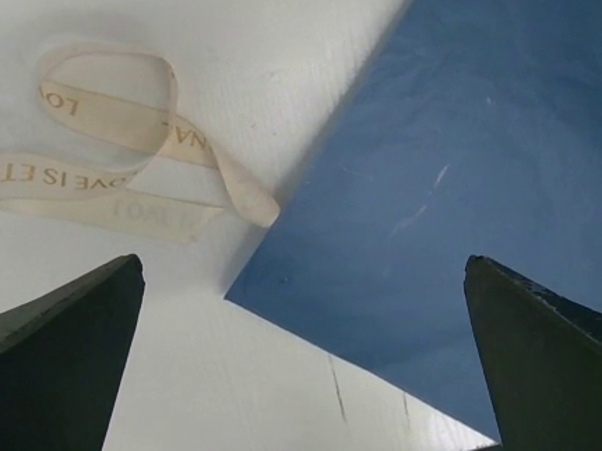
the depth at the spot at pixel (599, 116)? [centimetres] Digits only. 31.4
the depth at the spot at pixel (549, 210)? [centimetres] Digits only. 32.6
the depth at the spot at pixel (76, 38)? [centimetres] Digits only. 29.3
the depth at the spot at pixel (573, 60)? [centimetres] Digits only. 30.6
the depth at the spot at pixel (576, 122)? [centimetres] Digits only. 31.4
the depth at the spot at pixel (190, 67)? [centimetres] Digits only. 30.0
